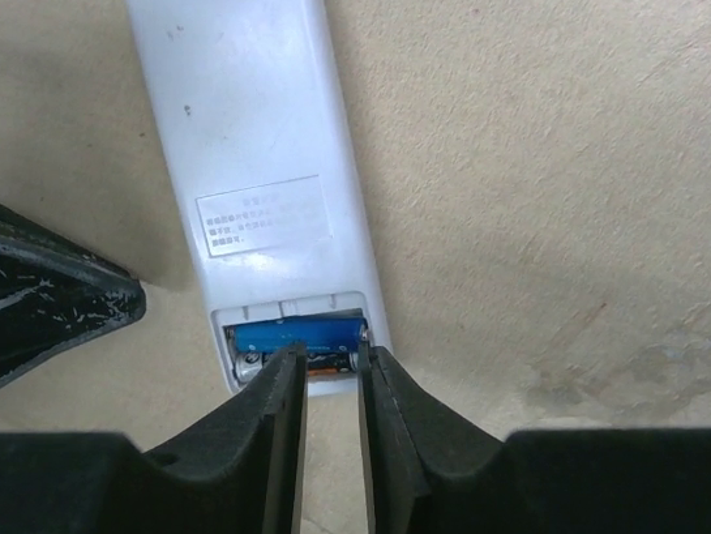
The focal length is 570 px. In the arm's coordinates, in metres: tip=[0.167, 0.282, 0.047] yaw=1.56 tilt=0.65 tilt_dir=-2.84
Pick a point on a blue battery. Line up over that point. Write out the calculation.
Blue battery: at (332, 334)
Spot straight below the gripper: (349, 326)
Error right in the picture ≈ -0.005 m
Error up in the picture ≈ -0.003 m
Picture right, in the arm's axes = (cos(yaw), sin(yaw)) = (cos(1.56), sin(1.56)) = (0.011, 1.000)
Picture up, in the arm's axes = (-sin(yaw), cos(yaw)) = (-1.000, 0.011)
Move = error right * picture right + error up * picture up = -0.005 * (0.011, 1.000) + (-0.003) * (-1.000, 0.011) = (0.003, -0.005) m
Target = tip + move = (0.167, 0.282) + (0.003, -0.005) = (0.170, 0.277) m
Distance to move = sqrt(0.003^2 + (-0.005)^2) = 0.006 m
Already lined up (within 0.02 m)? 0.006 < 0.02, so yes
